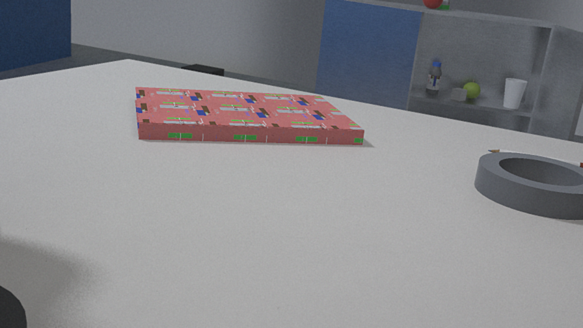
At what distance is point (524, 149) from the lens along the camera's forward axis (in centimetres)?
72.9

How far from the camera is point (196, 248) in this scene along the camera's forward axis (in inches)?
15.64

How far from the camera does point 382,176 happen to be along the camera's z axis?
1.891 feet

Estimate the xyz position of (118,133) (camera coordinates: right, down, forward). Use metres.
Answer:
(-0.175, -0.031, 0.619)

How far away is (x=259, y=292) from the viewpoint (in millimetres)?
354

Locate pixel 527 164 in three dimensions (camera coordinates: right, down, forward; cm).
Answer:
(23.2, 0.0, 60.2)

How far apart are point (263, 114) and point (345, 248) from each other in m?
0.29

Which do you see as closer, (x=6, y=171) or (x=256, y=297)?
(x=256, y=297)

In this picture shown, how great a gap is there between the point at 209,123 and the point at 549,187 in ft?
1.07

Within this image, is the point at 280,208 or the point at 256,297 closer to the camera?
the point at 256,297

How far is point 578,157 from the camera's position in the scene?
2.355 feet

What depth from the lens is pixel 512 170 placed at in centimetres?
60.2

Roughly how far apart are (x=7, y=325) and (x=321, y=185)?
315 millimetres

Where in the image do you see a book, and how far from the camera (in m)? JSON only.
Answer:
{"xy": [241, 117], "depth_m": 0.661}

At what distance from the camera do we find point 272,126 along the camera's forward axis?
0.64 meters

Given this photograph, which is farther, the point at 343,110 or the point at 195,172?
the point at 343,110

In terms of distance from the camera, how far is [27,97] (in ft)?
2.35

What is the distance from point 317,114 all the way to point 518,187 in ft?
0.86
